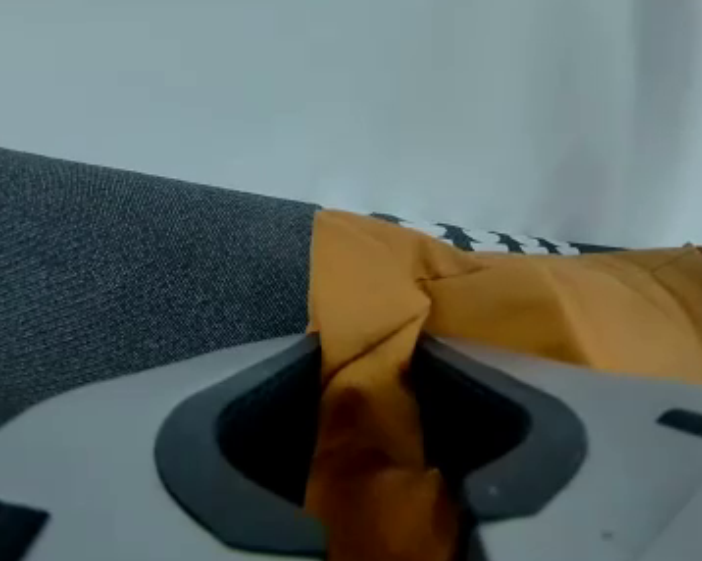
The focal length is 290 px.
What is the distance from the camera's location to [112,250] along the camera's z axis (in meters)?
0.17

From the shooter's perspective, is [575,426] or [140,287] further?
[140,287]

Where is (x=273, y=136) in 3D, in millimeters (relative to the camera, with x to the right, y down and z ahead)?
(-58, -102, 193)

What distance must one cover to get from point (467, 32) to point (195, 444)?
27.2 cm

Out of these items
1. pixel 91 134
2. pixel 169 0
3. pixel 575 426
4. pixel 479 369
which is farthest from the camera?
pixel 91 134

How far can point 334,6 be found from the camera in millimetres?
141

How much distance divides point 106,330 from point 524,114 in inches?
14.85

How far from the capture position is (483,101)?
201 mm

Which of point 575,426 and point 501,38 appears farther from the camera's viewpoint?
point 501,38

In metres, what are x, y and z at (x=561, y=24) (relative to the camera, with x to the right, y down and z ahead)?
(0.194, -0.215, 0.161)

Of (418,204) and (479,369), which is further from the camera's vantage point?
(418,204)

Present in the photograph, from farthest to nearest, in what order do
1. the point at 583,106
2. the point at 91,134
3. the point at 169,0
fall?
1. the point at 583,106
2. the point at 91,134
3. the point at 169,0

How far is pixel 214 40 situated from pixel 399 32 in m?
0.13

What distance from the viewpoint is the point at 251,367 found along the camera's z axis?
0.09 m

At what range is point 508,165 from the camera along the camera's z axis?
0.24 m

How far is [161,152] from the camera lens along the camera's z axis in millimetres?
184

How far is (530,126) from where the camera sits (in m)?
0.22

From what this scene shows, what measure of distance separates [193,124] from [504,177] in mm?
276

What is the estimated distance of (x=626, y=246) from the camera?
1.252 ft

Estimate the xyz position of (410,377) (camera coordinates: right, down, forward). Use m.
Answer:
(0.021, 0.036, 0.111)

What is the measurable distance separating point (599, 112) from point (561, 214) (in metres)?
0.13

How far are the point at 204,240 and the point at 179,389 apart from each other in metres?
0.13

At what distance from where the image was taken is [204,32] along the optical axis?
13.9cm
